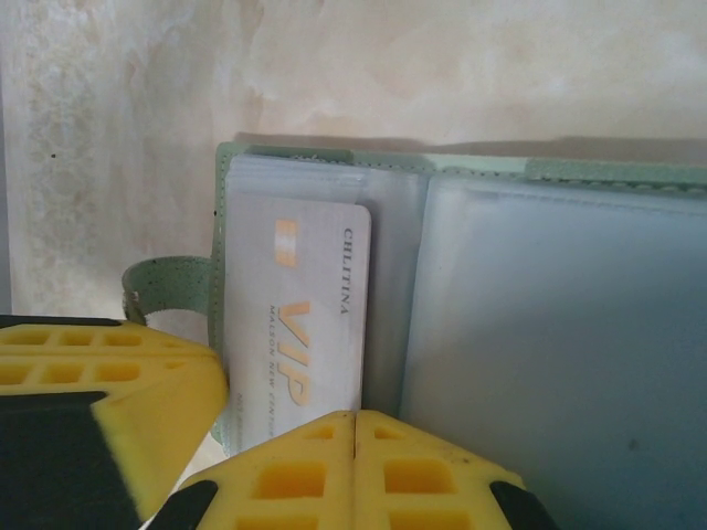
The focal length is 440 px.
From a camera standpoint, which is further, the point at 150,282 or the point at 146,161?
the point at 146,161

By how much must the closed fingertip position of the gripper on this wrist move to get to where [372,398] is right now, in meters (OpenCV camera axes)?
(0.004, -0.006, 0.005)

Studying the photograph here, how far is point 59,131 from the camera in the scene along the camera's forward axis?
29.6 cm

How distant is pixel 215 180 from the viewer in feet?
0.49

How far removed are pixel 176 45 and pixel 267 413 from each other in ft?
0.47

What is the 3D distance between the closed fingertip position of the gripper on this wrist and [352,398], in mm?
7

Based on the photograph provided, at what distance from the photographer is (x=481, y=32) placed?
8.1 cm

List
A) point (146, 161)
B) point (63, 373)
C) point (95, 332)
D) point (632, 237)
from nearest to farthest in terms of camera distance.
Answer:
point (632, 237) < point (63, 373) < point (95, 332) < point (146, 161)

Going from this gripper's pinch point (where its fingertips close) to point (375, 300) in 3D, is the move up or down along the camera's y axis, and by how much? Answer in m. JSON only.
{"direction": "up", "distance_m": 0.029}

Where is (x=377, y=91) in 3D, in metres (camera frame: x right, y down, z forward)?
(0.005, -0.041, 0.100)

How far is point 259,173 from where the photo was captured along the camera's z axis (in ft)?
0.36

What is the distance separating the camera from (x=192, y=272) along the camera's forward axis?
150 millimetres

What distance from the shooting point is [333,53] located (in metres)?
0.11

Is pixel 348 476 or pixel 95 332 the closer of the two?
pixel 348 476

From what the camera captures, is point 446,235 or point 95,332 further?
point 95,332

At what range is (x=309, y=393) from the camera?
0.10m

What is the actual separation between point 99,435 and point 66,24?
283 mm

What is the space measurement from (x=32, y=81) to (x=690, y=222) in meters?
0.44

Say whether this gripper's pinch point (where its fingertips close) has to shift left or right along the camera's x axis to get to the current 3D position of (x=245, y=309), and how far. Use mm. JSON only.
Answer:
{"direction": "left", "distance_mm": 30}

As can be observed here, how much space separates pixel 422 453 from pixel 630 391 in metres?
0.03

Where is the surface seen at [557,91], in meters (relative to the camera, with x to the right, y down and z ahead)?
(0.034, -0.030, 0.073)

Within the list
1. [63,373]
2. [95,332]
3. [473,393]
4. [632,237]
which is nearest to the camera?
[632,237]

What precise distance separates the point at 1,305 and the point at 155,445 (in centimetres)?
56.8

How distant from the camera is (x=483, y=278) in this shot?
77mm

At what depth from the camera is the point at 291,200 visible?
10.4cm

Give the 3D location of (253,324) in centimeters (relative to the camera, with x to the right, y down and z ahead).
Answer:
(-2.7, 1.5, 11.8)

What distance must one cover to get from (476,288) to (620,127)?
0.111ft
